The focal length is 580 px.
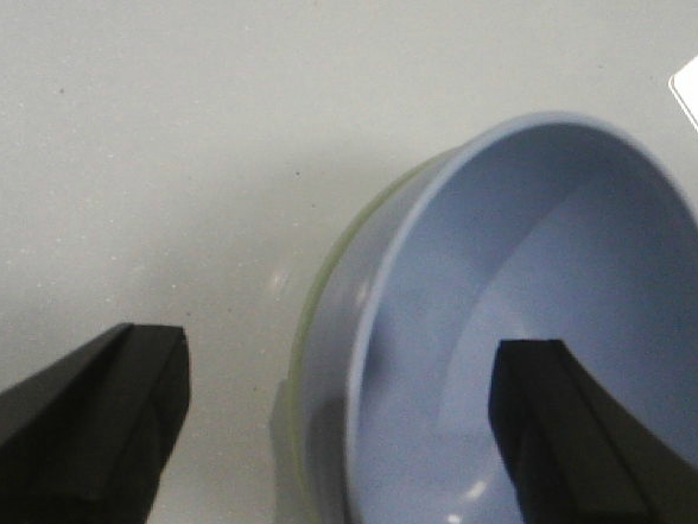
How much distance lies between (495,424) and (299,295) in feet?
0.33

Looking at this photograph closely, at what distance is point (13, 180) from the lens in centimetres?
17.8

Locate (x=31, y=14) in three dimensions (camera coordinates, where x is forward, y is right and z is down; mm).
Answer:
(180, -99, -77)

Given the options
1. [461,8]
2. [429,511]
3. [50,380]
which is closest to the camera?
[50,380]

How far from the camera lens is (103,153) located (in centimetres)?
18.4

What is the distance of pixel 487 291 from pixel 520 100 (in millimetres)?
77

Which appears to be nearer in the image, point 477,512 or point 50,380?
point 50,380

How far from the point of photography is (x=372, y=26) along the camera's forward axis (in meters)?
0.21

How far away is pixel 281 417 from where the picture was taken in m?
0.19

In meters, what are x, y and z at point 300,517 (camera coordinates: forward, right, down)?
(0.194, -0.016, 0.083)

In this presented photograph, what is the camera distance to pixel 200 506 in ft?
0.61

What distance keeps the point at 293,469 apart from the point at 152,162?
0.360 feet

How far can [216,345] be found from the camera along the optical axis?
18.9cm

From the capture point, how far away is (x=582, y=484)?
0.08 meters

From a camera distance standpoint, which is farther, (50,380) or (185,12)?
(185,12)

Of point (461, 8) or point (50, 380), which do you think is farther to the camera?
point (461, 8)

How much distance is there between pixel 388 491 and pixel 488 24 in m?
0.17

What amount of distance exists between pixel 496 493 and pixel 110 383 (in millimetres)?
132

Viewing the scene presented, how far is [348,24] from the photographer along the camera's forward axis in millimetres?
204

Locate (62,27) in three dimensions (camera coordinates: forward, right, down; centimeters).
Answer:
(18.2, -9.0, -7.4)

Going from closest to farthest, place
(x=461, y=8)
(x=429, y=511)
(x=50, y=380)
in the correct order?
1. (x=50, y=380)
2. (x=429, y=511)
3. (x=461, y=8)

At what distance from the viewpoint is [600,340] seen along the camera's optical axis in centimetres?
19.4

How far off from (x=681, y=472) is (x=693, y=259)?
0.365 ft
